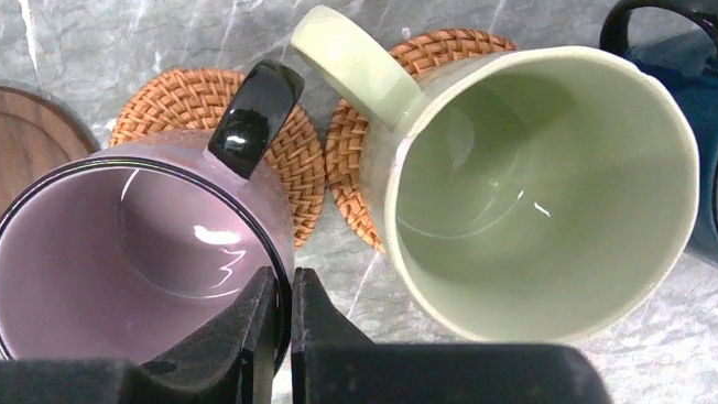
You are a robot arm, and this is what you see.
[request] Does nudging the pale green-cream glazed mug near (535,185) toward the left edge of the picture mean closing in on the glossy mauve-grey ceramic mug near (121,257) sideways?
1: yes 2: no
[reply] 1
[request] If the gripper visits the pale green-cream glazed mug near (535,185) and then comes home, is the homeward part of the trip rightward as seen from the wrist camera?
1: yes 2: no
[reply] 2
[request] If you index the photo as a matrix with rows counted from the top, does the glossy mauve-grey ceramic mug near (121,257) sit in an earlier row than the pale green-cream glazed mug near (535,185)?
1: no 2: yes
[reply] 1
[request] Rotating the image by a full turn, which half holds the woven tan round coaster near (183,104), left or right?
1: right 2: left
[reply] 2
